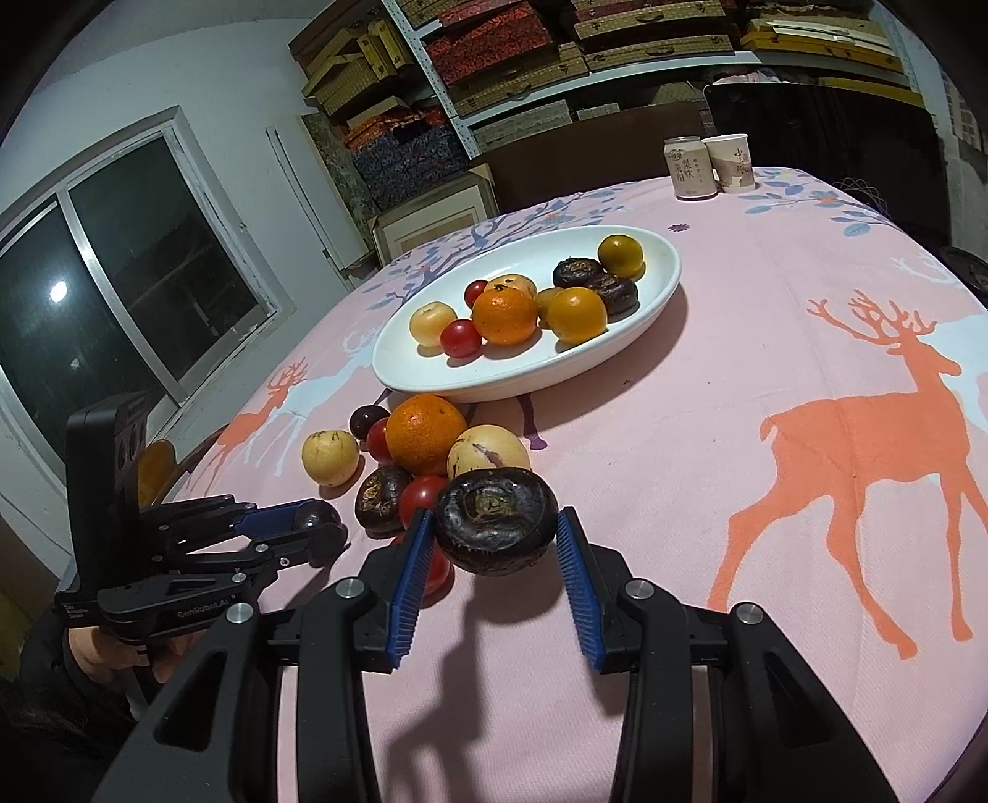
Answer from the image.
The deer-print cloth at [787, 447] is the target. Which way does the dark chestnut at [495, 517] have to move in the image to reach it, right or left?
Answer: right
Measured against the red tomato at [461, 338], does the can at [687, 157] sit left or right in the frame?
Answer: right
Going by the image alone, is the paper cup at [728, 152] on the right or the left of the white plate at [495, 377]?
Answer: right
